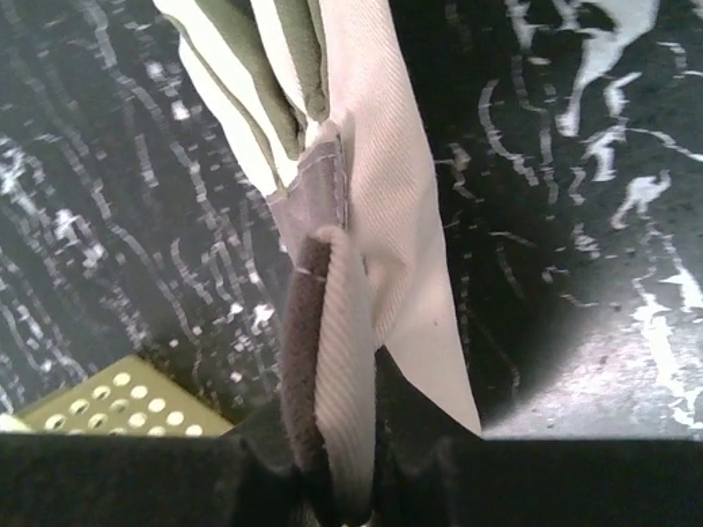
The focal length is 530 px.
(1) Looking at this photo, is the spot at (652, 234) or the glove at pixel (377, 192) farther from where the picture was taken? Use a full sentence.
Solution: Given the spot at (652, 234) and the glove at pixel (377, 192), the farther one from the lens is the spot at (652, 234).
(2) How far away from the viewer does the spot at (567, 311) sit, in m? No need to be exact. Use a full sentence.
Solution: The distance between the lens and the spot at (567, 311) is 0.21 m.
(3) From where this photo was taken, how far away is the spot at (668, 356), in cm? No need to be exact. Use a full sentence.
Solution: The spot at (668, 356) lies at roughly 19 cm from the camera.
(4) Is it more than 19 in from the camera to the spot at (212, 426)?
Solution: no
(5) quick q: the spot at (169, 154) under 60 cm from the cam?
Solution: yes
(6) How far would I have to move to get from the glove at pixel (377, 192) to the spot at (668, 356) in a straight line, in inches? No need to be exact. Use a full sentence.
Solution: Measured in 3D, the distance from the glove at pixel (377, 192) to the spot at (668, 356) is 5 in.
